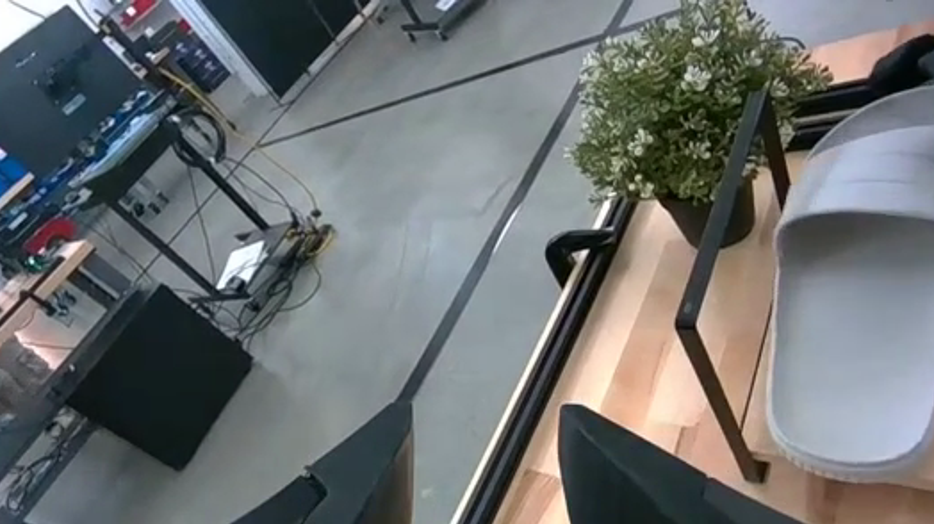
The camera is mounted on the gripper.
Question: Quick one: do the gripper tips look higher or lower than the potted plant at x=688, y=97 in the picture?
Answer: lower

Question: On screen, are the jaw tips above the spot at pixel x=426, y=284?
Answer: no

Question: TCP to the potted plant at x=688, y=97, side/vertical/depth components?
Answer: right by 174 mm, up by 70 mm, forward by 356 mm

